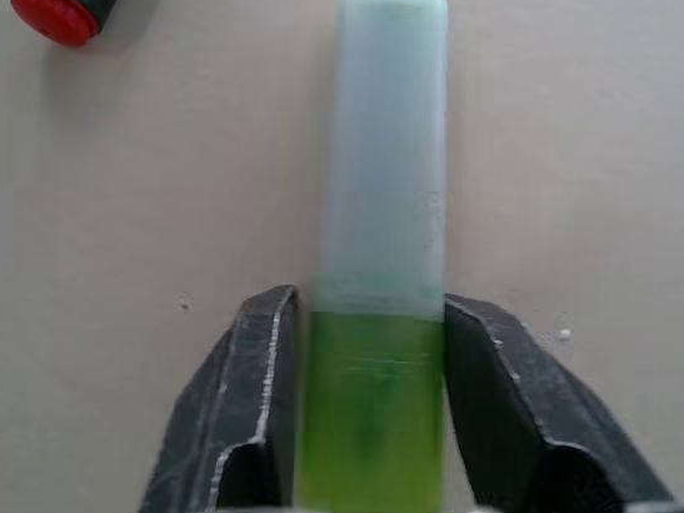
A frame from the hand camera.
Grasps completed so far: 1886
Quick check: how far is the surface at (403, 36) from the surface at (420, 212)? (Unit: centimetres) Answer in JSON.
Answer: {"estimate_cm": 3.7}
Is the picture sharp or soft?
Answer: Soft and somewhat blurry.
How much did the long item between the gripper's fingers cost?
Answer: Can't tell from the photo.
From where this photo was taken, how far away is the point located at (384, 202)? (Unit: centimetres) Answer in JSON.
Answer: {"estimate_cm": 9.6}
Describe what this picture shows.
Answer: Two dark gripper fingers sit on either side of a long item that is pale and translucent at one end and bright green at the other, above a plain light surface, with part of a red-tipped dark object in the top left corner.
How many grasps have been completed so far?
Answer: 1886 grasps
